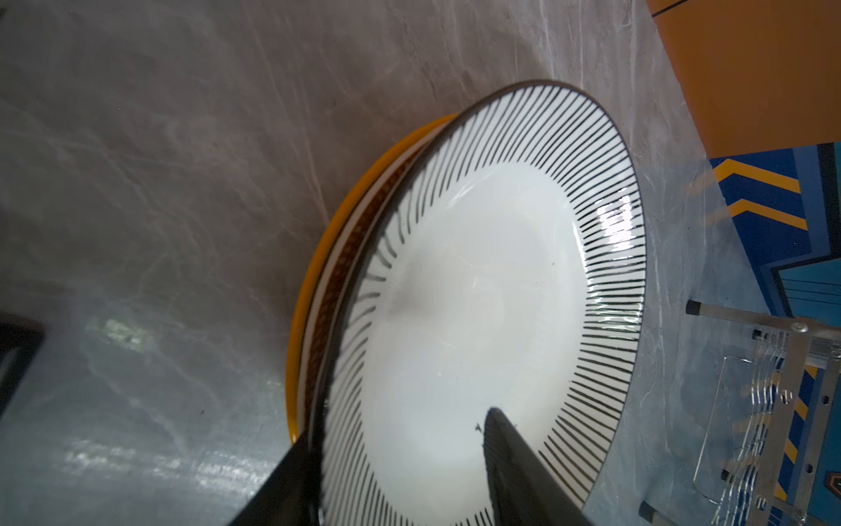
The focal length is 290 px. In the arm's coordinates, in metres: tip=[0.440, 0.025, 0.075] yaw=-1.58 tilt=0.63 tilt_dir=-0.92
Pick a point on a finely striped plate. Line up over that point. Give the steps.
Finely striped plate: pixel (478, 274)
Going straight down, the gripper lands at: (352, 355)
Error right in the picture ~ 0.057 m
Error up in the picture ~ 0.038 m
Picture right, in the arm's axes = (cos(yaw), sin(yaw)) = (cos(-1.58), sin(-1.58)) = (-0.009, -1.000)
Picture up, in the arm's axes = (-sin(yaw), cos(yaw)) = (1.000, -0.009)
Move = error right * picture right + error up * picture up = 0.057 * (-0.009, -1.000) + 0.038 * (1.000, -0.009) = (0.037, -0.057) m
Goal = tip + move = (0.440, 0.025) + (0.037, -0.057) = (0.477, -0.032) m
Length of the move = sqrt(0.037**2 + (-0.057)**2) = 0.068 m
Lined up before the move (within 0.02 m)? 0.068 >= 0.02, so no
